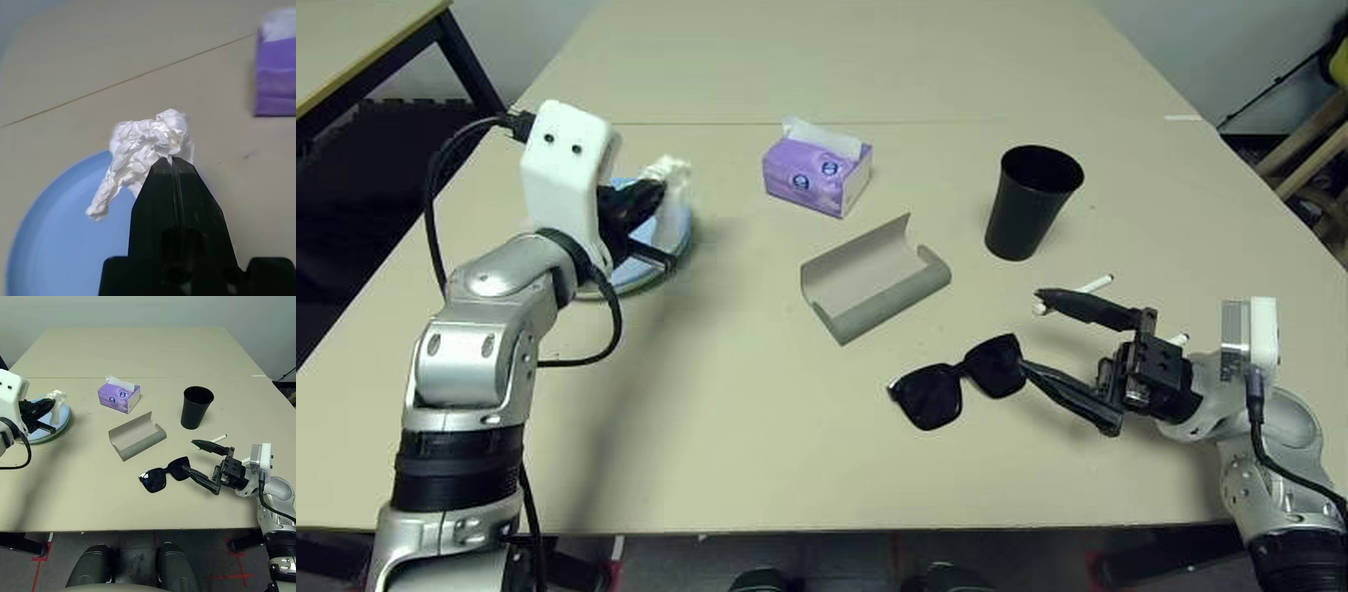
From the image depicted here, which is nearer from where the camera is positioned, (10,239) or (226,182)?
(226,182)

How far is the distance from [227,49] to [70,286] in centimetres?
36.8

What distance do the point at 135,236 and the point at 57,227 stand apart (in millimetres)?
210

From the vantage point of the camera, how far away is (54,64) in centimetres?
55.6

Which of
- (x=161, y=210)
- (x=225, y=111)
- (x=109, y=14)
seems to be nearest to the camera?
(x=161, y=210)

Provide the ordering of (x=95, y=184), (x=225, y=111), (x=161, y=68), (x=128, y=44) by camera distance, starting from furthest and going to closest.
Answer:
(x=128, y=44)
(x=161, y=68)
(x=225, y=111)
(x=95, y=184)

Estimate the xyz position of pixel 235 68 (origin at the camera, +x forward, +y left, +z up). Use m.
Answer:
(0.360, -0.122, 0.110)

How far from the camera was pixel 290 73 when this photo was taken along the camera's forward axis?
0.24 m

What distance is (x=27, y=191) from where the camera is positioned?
32.6 cm

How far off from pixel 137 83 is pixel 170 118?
0.29 metres

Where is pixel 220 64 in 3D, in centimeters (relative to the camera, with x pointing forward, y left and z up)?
(37.7, -10.5, 12.2)

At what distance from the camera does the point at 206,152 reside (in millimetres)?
283

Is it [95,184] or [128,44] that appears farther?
[128,44]

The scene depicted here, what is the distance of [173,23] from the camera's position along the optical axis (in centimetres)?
50.5

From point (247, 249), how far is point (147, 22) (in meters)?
0.49

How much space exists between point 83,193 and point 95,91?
0.690ft

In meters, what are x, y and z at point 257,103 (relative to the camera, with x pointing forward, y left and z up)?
(0.277, -0.117, 0.047)

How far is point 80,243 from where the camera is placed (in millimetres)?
243

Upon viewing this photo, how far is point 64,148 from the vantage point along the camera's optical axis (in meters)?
0.36

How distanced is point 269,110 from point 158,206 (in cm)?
23.7

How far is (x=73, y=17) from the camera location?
0.72 metres

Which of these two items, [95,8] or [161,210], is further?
[95,8]

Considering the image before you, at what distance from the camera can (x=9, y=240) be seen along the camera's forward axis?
28.4 centimetres
